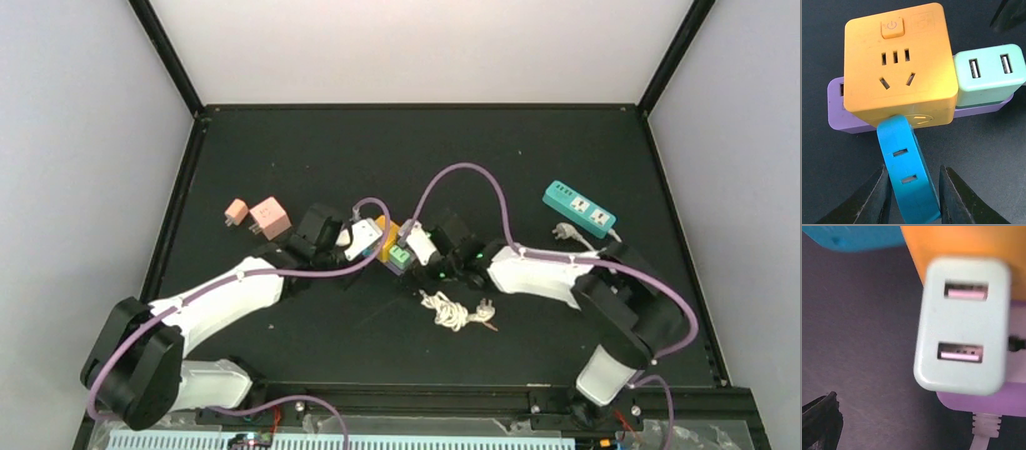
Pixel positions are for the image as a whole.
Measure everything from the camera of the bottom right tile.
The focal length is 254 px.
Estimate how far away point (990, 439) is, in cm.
13.0
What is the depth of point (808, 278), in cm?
16.5
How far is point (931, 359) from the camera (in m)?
0.068
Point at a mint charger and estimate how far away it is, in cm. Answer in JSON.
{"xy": [962, 333], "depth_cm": 6.8}
